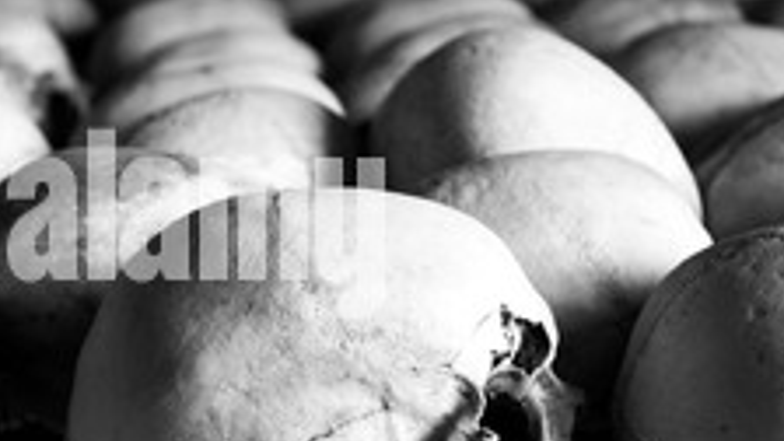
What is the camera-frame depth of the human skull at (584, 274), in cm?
58.4
